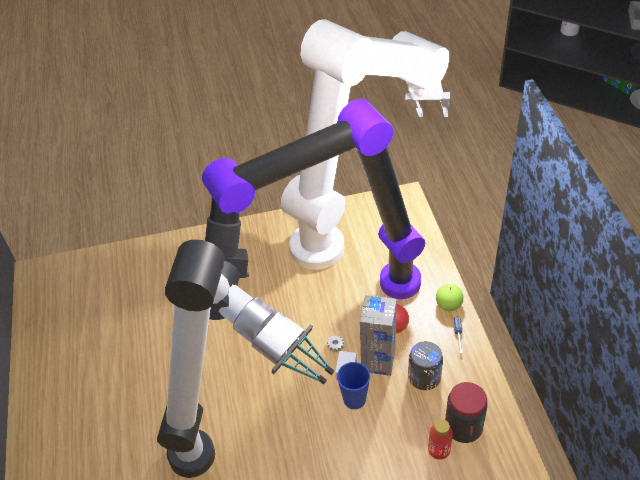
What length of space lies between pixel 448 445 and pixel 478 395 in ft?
0.39

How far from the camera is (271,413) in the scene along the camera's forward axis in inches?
70.00

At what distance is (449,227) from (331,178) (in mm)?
1149

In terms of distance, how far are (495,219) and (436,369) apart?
1.33 m

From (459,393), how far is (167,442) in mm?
598

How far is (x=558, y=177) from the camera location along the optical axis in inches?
78.25

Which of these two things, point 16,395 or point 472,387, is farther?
point 16,395

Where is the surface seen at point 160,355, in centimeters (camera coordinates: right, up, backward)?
(-37.8, -27.3, -189.8)

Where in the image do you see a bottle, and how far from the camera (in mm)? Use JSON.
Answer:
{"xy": [440, 440], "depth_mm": 1628}

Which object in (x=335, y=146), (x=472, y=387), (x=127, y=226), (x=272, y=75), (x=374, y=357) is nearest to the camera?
(x=335, y=146)

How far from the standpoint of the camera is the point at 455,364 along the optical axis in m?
1.84

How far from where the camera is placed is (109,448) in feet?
5.72

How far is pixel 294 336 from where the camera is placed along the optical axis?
141.4cm

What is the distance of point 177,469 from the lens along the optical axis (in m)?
1.67

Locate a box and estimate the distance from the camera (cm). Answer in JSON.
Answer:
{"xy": [378, 334], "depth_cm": 171.2}

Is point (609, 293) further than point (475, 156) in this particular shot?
No

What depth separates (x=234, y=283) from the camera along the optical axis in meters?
1.45

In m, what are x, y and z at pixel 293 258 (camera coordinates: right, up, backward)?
(-0.068, -0.048, -2.060)

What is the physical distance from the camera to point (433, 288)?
198.5cm
